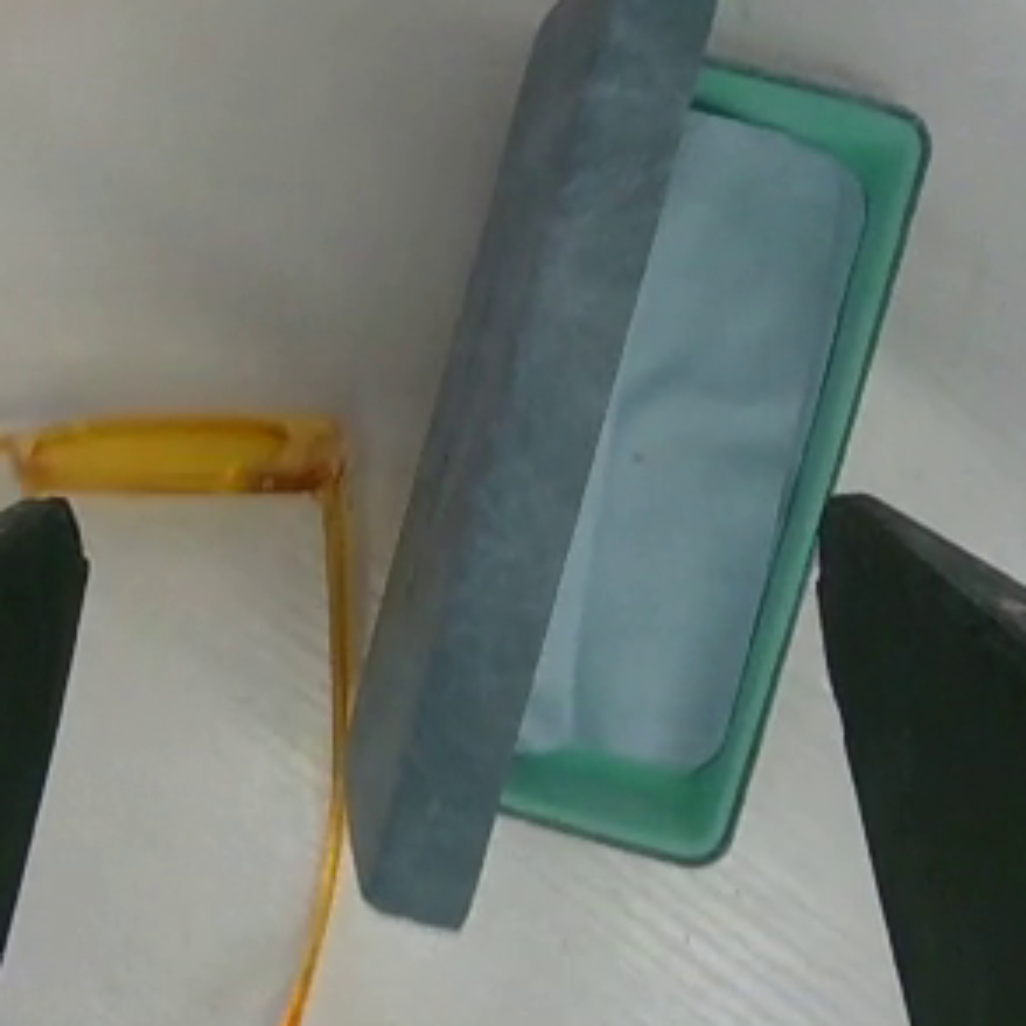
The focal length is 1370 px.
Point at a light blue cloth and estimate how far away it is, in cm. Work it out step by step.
Location: (740, 299)
Edges: (616, 755), (785, 137)
Size in pixels = √((785 − 616)² + (755 − 137)²) = 641 px
Real size ≈ 13.6 cm
Distance = focal length × real size / size in pixels = 1370 × 13.6 / 641 = 29.1 cm
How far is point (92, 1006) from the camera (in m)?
0.303
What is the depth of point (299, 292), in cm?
29.6
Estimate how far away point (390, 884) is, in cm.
21.5
